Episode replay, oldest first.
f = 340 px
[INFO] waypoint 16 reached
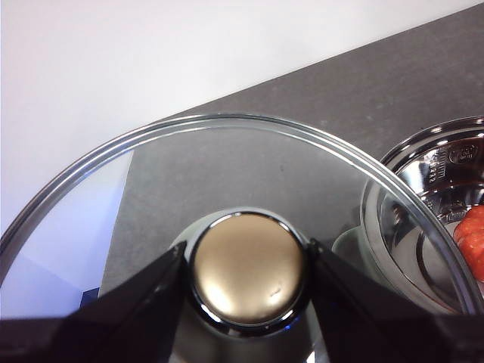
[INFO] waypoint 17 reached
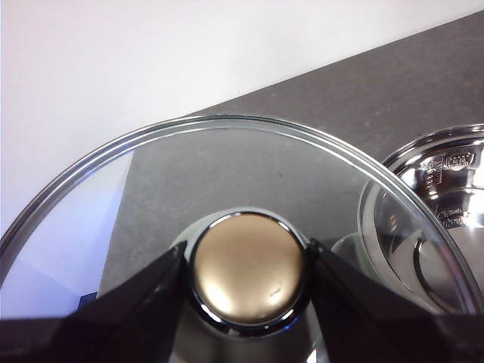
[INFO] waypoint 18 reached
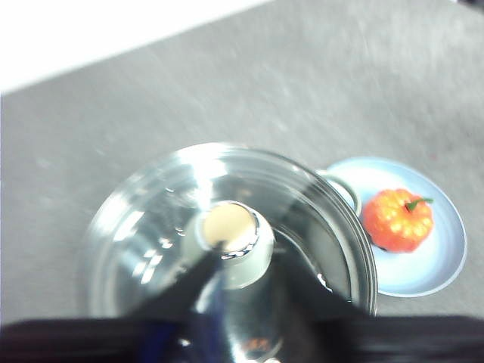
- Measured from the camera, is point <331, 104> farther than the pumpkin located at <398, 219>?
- Yep
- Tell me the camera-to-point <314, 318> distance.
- Approximately 7.5 cm
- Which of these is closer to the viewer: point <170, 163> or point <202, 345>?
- Point <202, 345>
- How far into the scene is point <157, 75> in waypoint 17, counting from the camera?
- Approximately 77.8 cm
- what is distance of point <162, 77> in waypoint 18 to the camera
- Approximately 63.5 cm
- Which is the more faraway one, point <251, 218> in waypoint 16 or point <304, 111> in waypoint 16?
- Point <304, 111> in waypoint 16
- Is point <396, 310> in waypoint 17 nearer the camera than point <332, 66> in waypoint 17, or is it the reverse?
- Point <396, 310> in waypoint 17
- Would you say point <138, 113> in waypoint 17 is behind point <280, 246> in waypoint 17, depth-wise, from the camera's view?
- Yep
